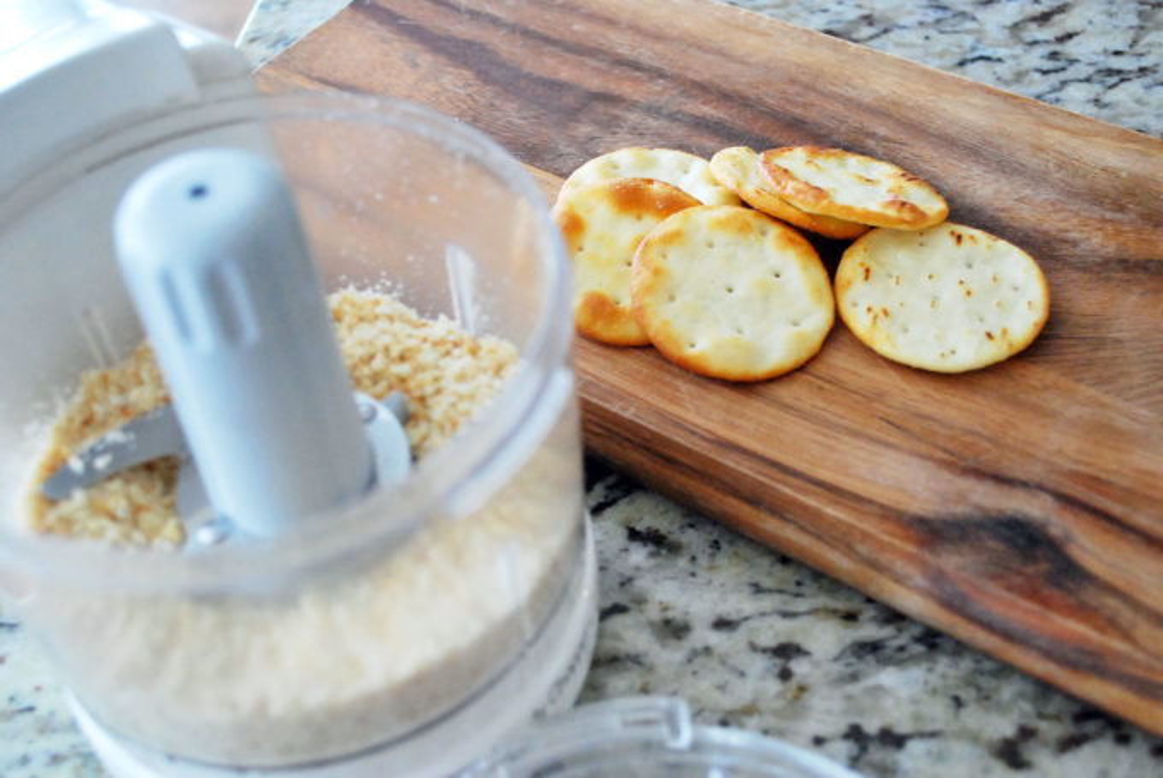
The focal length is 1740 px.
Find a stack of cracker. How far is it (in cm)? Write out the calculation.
Position in the image: (773, 279)
Edges: (565, 235), (1047, 296)
Size in the image = √((1047 - 565)² + (296 - 235)²) = 486 px
Actual size ≈ 10.9 cm
Distance = focal length · actual size / size in the image = 1740 · 10.9 / 486 = 39.0 cm
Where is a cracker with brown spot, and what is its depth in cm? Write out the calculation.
Position in the image: (941, 296)
Edges: (837, 286), (1049, 308)
Size in the image = √((1049 - 837)² + (308 - 286)²) = 213 px
Actual size ≈ 4.7 cm
Distance = focal length · actual size / size in the image = 1740 · 4.7 / 213 = 38.4 cm
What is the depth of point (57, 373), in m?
0.337
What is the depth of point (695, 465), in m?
0.358
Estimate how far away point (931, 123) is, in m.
0.432
